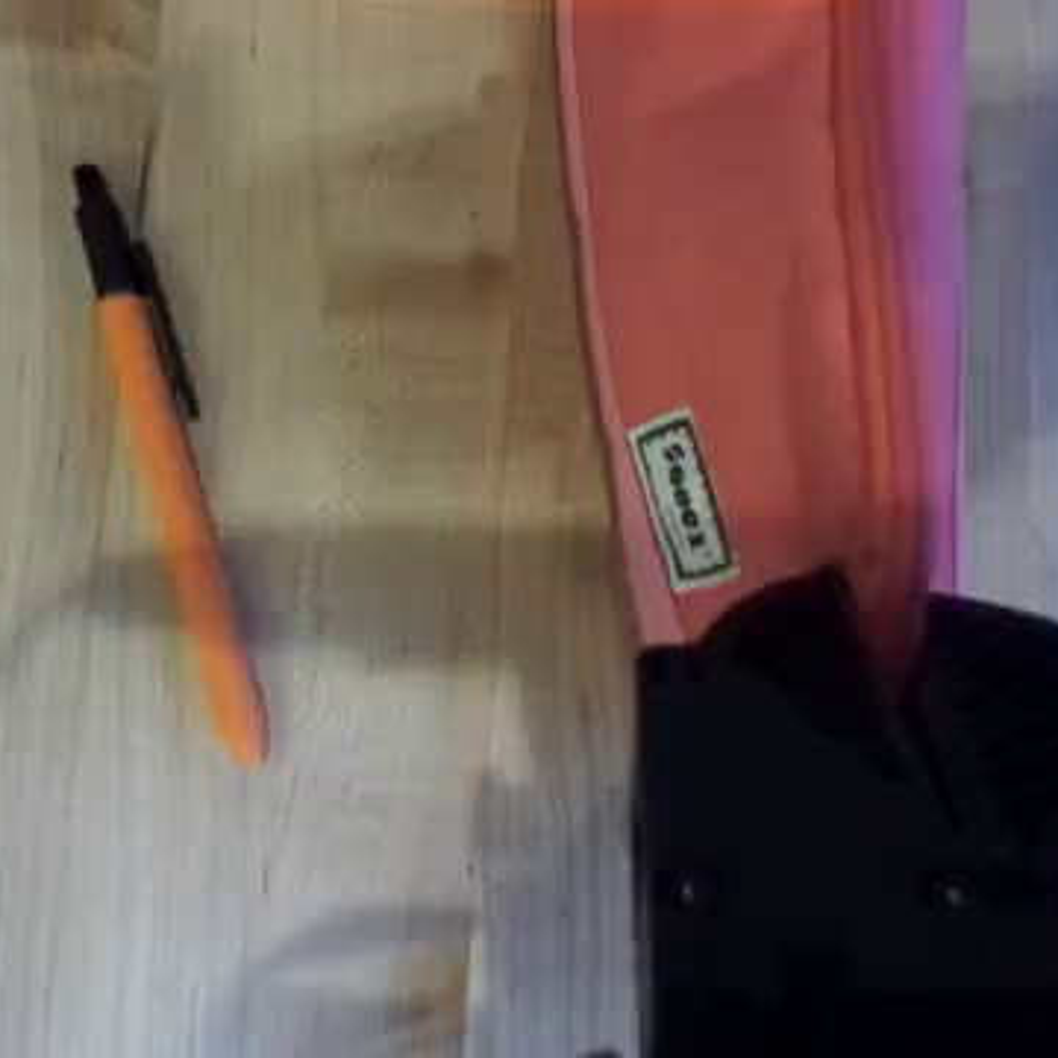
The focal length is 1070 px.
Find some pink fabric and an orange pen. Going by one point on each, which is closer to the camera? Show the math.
Pink fabric: at (745, 295), depth ≈ 20.0 cm
Orange pen: at (171, 515), depth ≈ 24.7 cm
Comparison: 20.0 < 24.7
Closer to the camera: pink fabric
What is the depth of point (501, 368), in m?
0.266
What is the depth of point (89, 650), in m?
0.246
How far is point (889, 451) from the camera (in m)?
0.185
